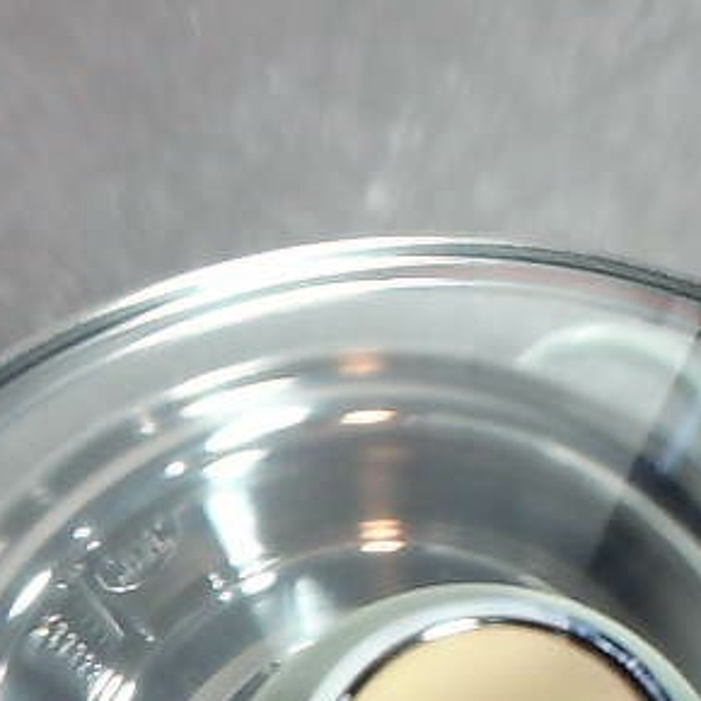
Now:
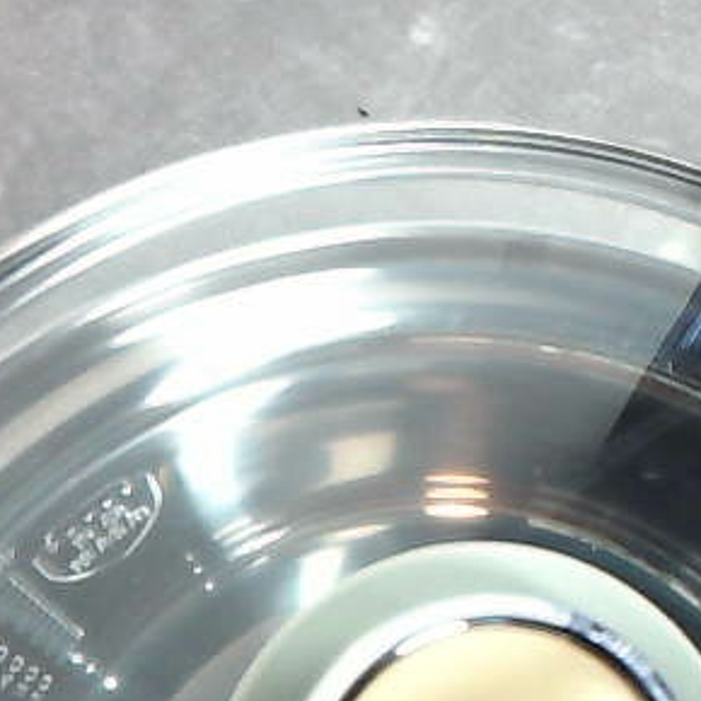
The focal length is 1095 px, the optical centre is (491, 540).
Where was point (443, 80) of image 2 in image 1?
[392, 231]
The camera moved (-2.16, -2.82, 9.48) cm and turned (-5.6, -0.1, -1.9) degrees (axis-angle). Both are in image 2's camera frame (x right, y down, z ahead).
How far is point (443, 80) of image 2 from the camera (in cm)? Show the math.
In image 1: (392, 231)
Lens distortion: small
With the camera's turn undone = (392, 231) rotated by (5.6, 0.1, 1.9) degrees = (403, 109)
Shift in x = 403 − 443 = -40 px
Pixels from centre = 403 − 491 = -88 px
Depth = (focal length × move right − pixels from centre × move ahead) / shift = (1095 × (-2.16) − (-88) × 9.48) / (-40) = (-2365.2 − (-834.24)) / (-40) = -1530.96 / (-40) = 38.3 cm
